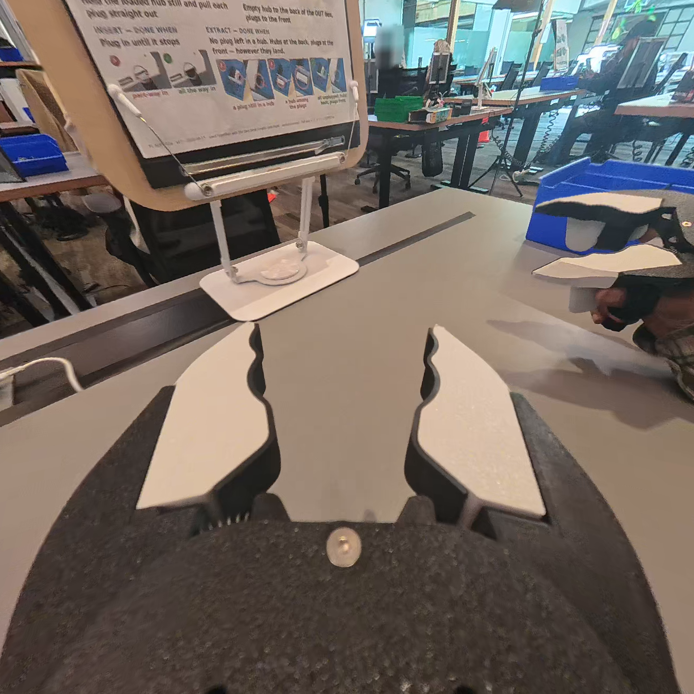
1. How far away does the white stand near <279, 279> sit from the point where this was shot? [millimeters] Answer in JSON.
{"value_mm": 455}
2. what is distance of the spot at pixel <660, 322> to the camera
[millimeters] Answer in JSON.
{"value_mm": 269}
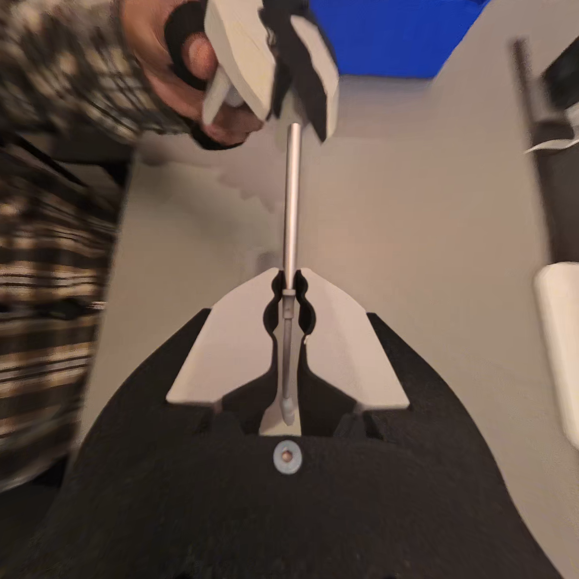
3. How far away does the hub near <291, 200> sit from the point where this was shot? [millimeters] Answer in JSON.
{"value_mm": 124}
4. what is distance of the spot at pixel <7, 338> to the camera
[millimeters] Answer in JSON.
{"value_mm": 255}
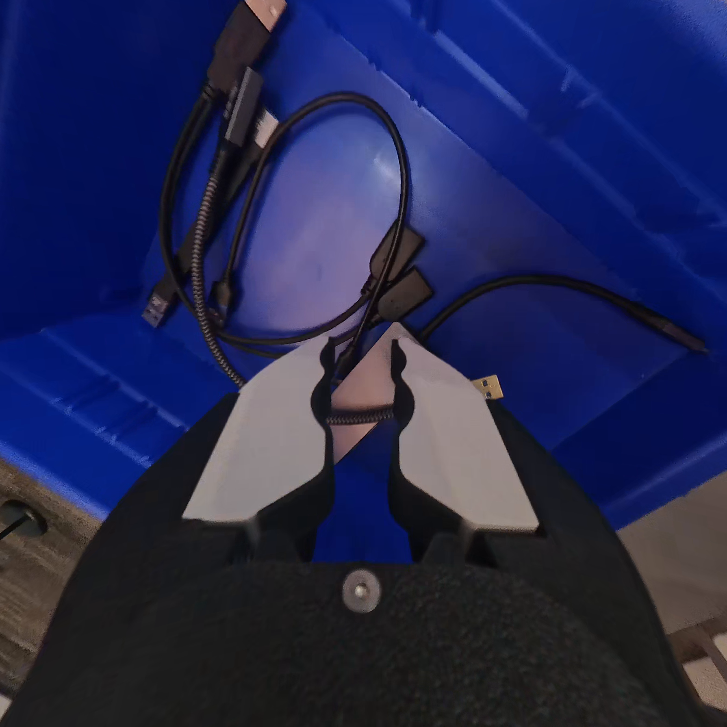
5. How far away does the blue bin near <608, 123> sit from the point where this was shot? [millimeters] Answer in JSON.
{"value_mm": 83}
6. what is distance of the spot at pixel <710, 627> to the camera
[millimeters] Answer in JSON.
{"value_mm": 1247}
